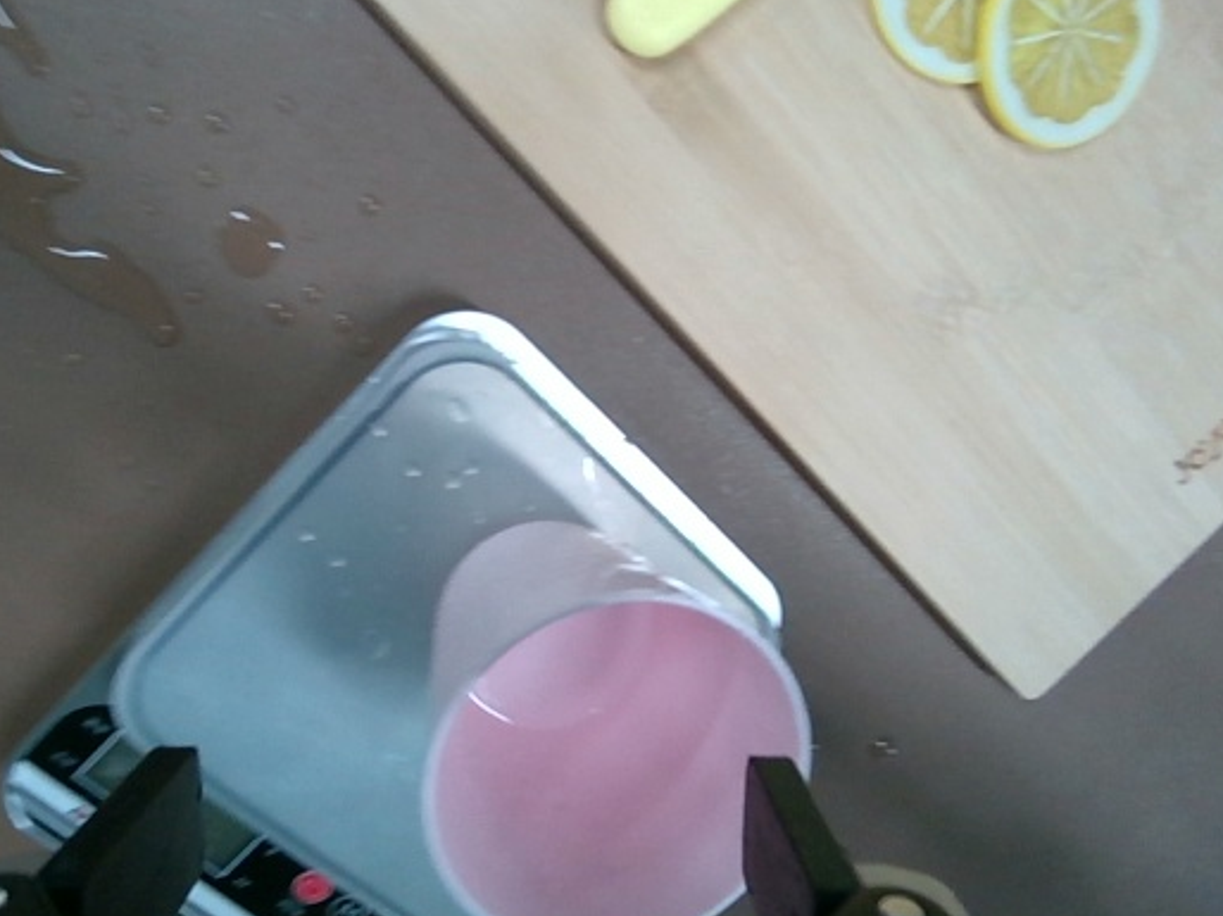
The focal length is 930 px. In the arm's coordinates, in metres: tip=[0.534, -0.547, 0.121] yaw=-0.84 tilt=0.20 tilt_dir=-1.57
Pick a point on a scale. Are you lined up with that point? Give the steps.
Scale: at (327, 660)
Going straight down, the gripper lands at: (464, 732)
Gap right in the image: about -0.032 m
Gap up in the image: about -0.010 m, after correcting for the viewing angle (in raw pixels, the point is above the landing spot)
Image right, in the arm's axes = (cos(yaw), sin(yaw)) = (cos(-0.84), sin(-0.84)) = (0.667, -0.745)
Image up, in the arm's axes = (-sin(yaw), cos(yaw)) = (0.745, 0.667)
Move = gap right * image right + gap up * image up = -0.032 * (0.667, -0.745) + (-0.010) * (0.745, 0.667) = (-0.029, 0.017) m
New position = tip + move = (0.534, -0.547) + (-0.029, 0.017) = (0.505, -0.530) m
Length of the move = sqrt((-0.029)^2 + 0.017^2) = 0.034 m
Lined up (within 0.02 m)? 0.034 >= 0.02, so no
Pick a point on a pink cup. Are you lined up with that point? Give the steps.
Pink cup: at (607, 743)
Going straight down, the gripper lands at: (464, 732)
Gap right in the image: about 0.041 m
Gap up in the image: about -0.031 m
Image right, in the arm's axes = (cos(yaw), sin(yaw)) = (cos(-0.84), sin(-0.84)) = (0.667, -0.745)
Image up, in the arm's axes = (-sin(yaw), cos(yaw)) = (0.745, 0.667)
Move = gap right * image right + gap up * image up = 0.041 * (0.667, -0.745) + (-0.031) * (0.745, 0.667) = (0.004, -0.051) m
New position = tip + move = (0.534, -0.547) + (0.004, -0.051) = (0.538, -0.598) m
Length of the move = sqrt(0.004^2 + (-0.051)^2) = 0.051 m
Lined up (within 0.02 m)? 0.051 >= 0.02, so no
